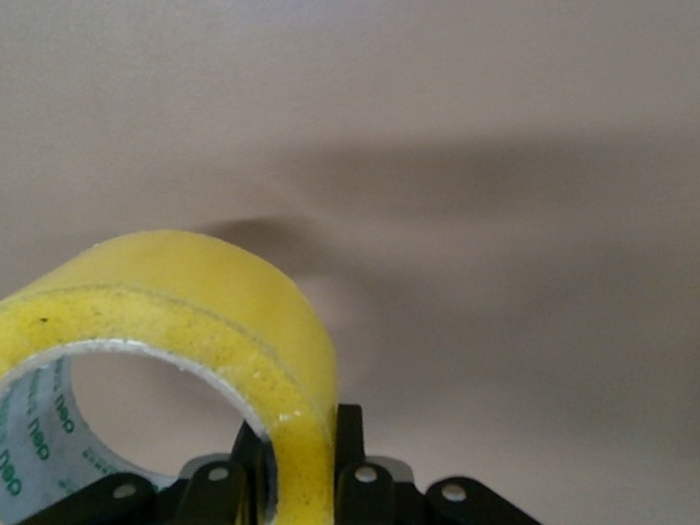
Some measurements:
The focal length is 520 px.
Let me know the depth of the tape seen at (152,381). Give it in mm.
260 millimeters.
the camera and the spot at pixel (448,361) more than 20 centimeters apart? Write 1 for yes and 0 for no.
1
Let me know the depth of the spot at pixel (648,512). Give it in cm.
Close to 28.0 centimeters.
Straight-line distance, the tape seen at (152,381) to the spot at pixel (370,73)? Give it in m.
roughly 0.181 meters
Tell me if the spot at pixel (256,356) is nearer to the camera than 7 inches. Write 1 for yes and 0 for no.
1
